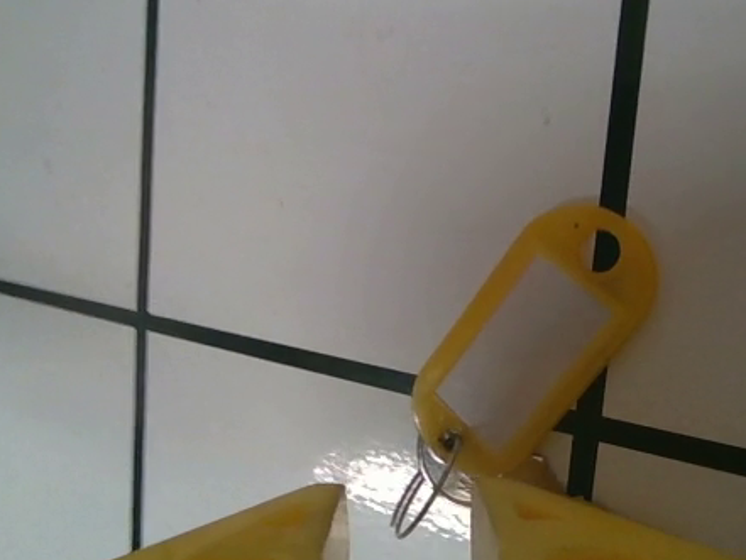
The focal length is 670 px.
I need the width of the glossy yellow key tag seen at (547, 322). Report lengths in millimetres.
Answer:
22 mm
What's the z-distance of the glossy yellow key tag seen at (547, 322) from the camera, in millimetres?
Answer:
103 mm
